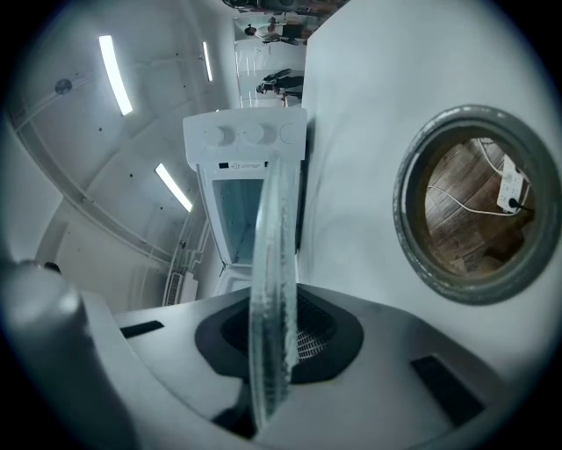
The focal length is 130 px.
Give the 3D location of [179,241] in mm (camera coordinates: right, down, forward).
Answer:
(-2274, 432, 2461)

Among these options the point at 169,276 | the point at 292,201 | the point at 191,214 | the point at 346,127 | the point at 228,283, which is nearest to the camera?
the point at 346,127

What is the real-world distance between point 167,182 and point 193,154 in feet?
8.34

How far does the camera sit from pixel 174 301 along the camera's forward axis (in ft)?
6.74

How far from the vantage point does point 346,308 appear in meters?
0.06

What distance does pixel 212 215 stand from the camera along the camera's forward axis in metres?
0.32

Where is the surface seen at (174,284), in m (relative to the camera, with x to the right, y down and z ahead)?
(-2.276, 1.310, 2.157)

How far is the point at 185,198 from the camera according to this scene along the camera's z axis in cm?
239.9

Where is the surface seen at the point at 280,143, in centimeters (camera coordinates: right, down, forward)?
(-0.5, -13.8, 21.6)

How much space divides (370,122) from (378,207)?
0.06 m

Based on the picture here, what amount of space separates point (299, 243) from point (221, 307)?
0.35 m

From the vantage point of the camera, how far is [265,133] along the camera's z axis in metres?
0.20

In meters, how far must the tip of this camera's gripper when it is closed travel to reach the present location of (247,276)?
0.32

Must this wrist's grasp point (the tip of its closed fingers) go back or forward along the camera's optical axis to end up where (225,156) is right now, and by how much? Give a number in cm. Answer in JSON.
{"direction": "forward", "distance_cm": 12.1}

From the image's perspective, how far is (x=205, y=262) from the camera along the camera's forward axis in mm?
3147

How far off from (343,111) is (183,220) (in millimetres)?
4122

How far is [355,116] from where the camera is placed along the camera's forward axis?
83 millimetres

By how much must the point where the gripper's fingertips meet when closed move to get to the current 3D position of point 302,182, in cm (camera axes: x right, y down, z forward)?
(5.1, -14.4, 19.3)

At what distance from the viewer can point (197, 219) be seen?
3171 mm

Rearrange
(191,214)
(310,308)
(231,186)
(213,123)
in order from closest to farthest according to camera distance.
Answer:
(310,308)
(213,123)
(231,186)
(191,214)

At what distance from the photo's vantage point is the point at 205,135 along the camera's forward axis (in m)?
0.20

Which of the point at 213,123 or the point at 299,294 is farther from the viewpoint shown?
the point at 213,123

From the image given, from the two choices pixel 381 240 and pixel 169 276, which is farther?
pixel 169 276

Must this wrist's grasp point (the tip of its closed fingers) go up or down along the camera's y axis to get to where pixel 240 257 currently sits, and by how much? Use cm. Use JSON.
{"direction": "down", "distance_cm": 7.2}

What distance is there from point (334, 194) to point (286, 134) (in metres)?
0.15

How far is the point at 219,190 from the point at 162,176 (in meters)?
2.45

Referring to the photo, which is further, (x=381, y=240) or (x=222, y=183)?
(x=222, y=183)
